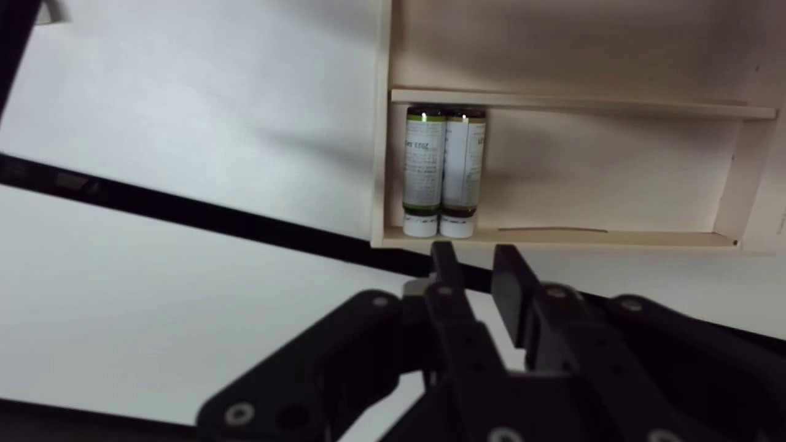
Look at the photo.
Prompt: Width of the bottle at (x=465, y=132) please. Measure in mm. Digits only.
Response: 23

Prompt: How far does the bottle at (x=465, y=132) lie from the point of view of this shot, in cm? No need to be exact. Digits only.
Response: 28

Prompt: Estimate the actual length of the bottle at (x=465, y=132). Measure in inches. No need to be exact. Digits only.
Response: 3

